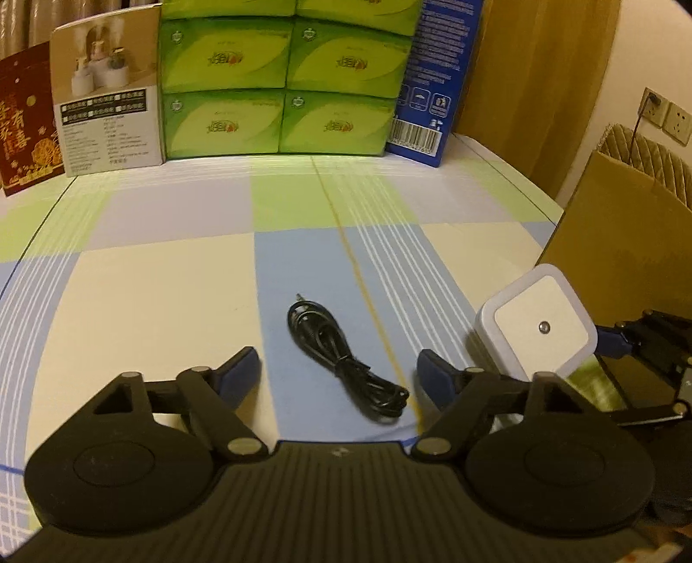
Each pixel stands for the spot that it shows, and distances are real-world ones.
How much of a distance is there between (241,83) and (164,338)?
0.255 metres

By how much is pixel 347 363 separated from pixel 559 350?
11.7 centimetres

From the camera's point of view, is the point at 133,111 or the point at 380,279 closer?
the point at 380,279

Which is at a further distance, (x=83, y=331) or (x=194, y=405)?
(x=83, y=331)

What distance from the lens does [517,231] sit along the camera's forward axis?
12.30 inches

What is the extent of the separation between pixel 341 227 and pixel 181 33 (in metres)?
0.248

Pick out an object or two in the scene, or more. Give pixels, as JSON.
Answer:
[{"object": "coiled black cable", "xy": [342, 362]}]

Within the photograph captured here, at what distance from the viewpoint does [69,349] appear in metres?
0.137

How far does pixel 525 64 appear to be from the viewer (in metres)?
0.469

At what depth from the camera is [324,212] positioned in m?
0.274

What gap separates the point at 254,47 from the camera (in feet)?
0.818

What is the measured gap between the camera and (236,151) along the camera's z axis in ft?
1.071

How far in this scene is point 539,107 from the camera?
0.556 m

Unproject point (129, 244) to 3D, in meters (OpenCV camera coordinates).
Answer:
(-0.159, -0.024, 0.207)

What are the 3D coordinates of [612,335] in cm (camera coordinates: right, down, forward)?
(16.1, 3.6, 13.8)

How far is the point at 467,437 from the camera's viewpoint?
0.206 ft

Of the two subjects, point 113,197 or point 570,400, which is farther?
point 113,197

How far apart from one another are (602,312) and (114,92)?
1.580 feet
